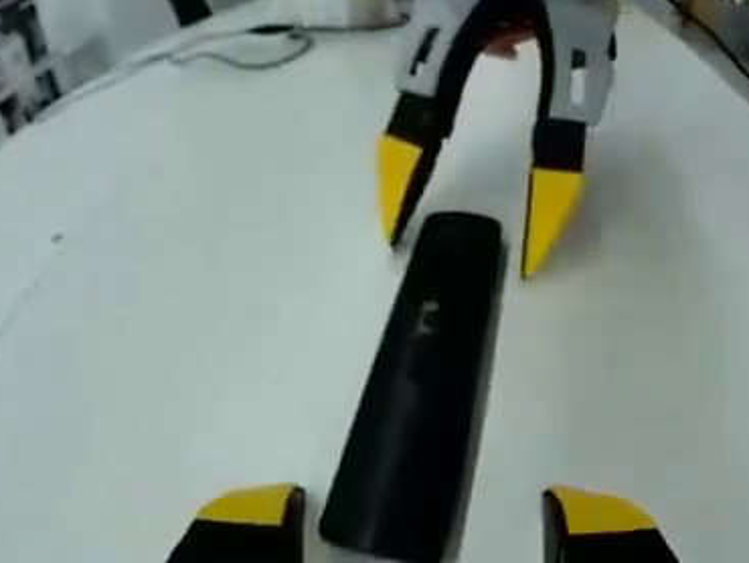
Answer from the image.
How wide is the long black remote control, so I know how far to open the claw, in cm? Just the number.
3.9

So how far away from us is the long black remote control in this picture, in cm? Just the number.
12.0

